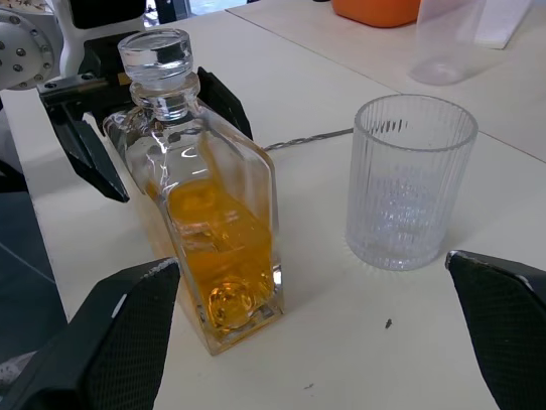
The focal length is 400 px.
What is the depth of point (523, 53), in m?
0.506
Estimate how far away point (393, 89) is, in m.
0.454
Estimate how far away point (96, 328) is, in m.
0.063
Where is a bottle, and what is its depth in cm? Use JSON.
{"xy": [209, 178], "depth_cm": 16.6}
